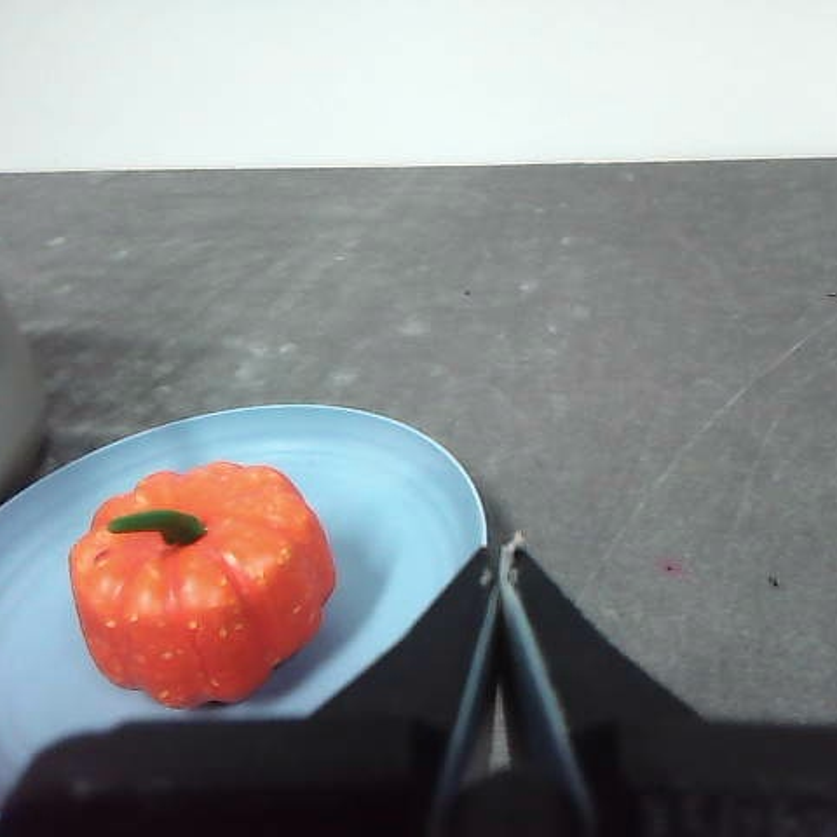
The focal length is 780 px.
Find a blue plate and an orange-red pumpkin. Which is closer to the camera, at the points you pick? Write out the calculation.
Blue plate: at (400, 480), depth ~ 33.7 cm
Orange-red pumpkin: at (201, 579), depth ~ 23.1 cm
Compare the depths: 23.1 < 33.7
Closer: orange-red pumpkin
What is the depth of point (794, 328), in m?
0.440
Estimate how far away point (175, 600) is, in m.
0.229
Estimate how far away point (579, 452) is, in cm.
35.9
